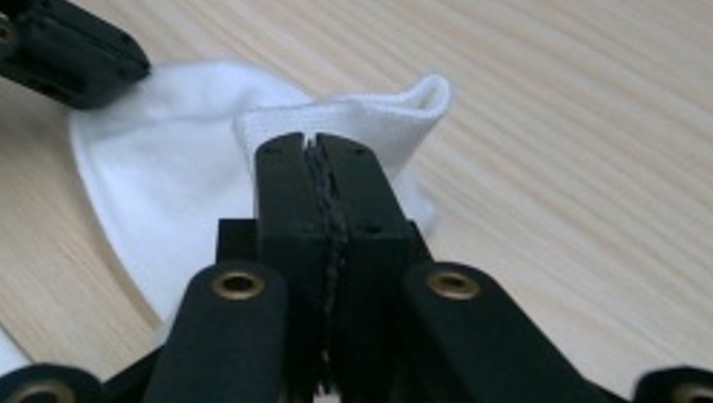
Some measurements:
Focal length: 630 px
| closer to camera (the spot at pixel (283, 323) vs the spot at pixel (608, 59)) | the spot at pixel (283, 323) |
| distance between the spot at pixel (421, 318) and the spot at pixel (283, 323) | 1.5 cm |
| nearer to lens (the spot at pixel (162, 309) / the spot at pixel (421, 318)) | the spot at pixel (421, 318) |
| depth order the spot at pixel (533, 53) vs the spot at pixel (156, 122) - farther | the spot at pixel (533, 53) |
| the spot at pixel (119, 323) distance to camera | 16.1 cm |
| Euclidean the spot at pixel (533, 53)–the spot at pixel (156, 122) | 13.9 cm |
